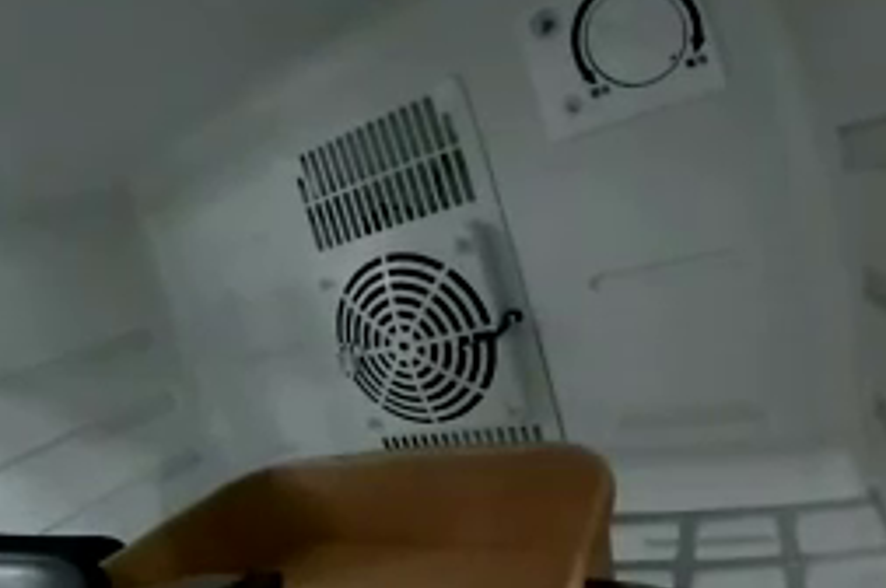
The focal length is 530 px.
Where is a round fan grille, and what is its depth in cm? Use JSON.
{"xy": [418, 334], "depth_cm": 22.7}
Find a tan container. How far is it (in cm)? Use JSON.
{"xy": [432, 575], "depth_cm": 14.6}
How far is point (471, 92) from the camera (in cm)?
19.9
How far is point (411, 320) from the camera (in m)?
0.226
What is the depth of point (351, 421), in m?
0.276
